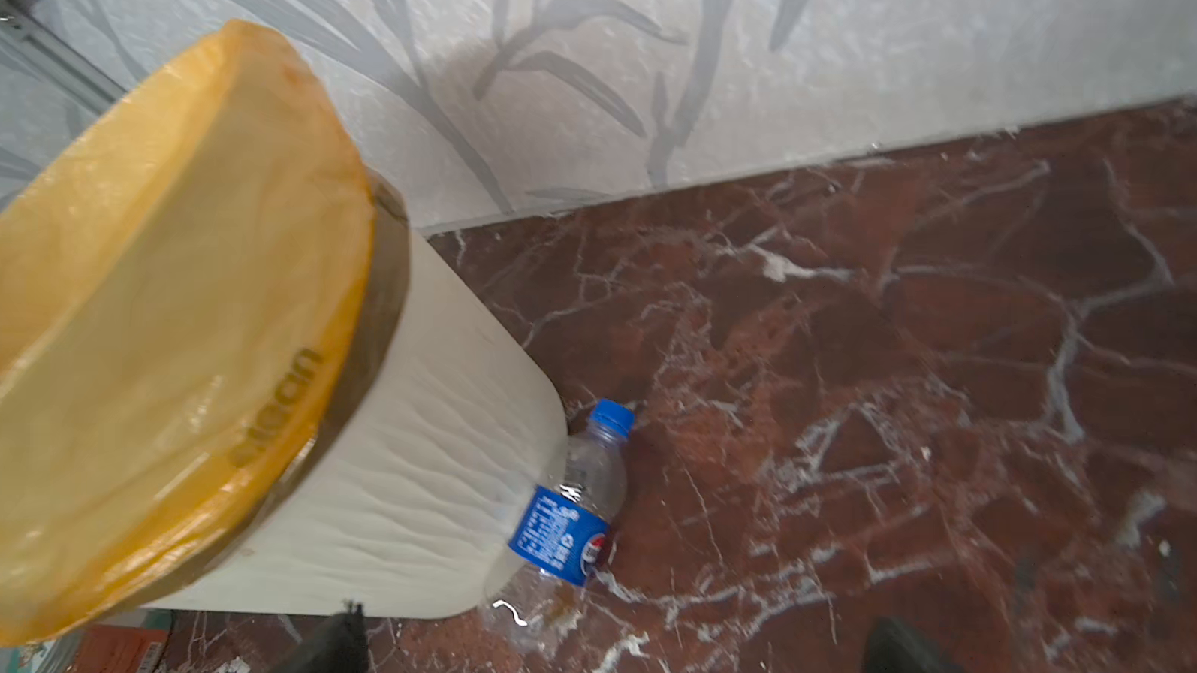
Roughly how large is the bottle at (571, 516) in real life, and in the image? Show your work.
Actual span ~ 17.6 cm
Edge pixels: (512, 644), (622, 406)
Span in the image = sqrt((622 - 512)**2 + (644 - 406)**2) = 262 px
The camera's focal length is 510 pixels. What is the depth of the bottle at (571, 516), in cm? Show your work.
Depth = focal length * actual span / span in the image = 510 * 17.6 / 262 = 34.3 cm
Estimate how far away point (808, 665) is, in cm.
27.9
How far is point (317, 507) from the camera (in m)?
0.231
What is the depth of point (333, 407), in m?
0.219
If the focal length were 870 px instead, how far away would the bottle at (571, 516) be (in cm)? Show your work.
Depth = focal length * actual span / span in the image = 870 * 17.6 / 262 = 58.4 cm
